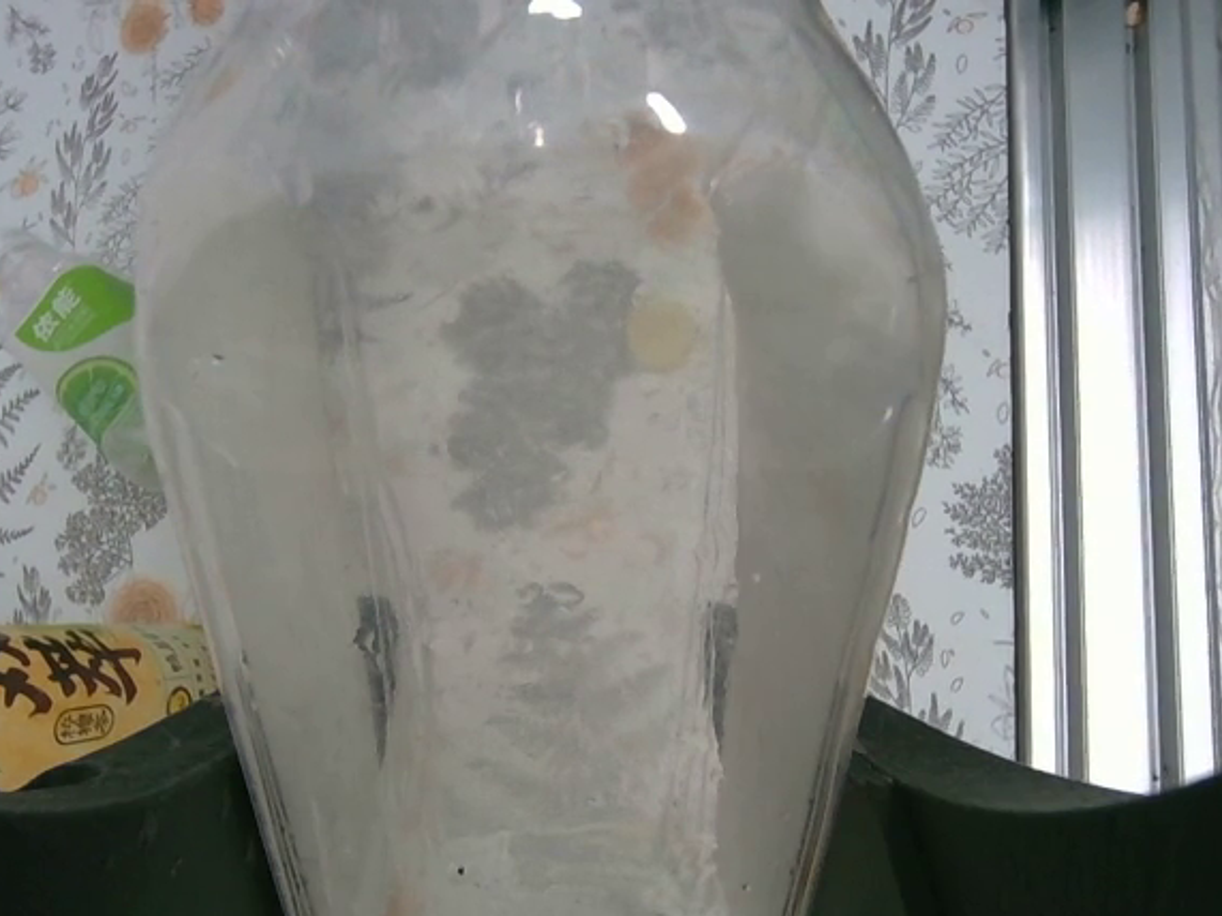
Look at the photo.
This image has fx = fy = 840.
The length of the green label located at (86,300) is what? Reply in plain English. The actual length of the green label located at (86,300) is close to 0.051 m.
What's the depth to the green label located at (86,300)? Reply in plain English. The green label located at (86,300) appears at a camera distance of 0.364 m.
